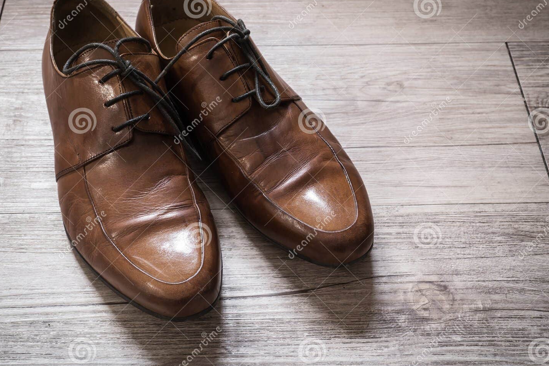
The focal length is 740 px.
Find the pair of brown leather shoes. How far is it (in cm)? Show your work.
Pixel: (175, 121)
Edge pixels: (52, 8), (334, 266)
Size in pixels = √((334 - 52)² + (266 - 8)²) = 382 px
Physical size ≈ 28.2 cm
Depth = focal length × physical size / size in pixels = 740 × 28.2 / 382 = 54.6 cm
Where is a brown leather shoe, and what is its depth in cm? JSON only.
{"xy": [126, 163], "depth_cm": 53.3}
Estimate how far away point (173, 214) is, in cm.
52.5
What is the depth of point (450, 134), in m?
0.636
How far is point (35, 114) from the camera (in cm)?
63.5
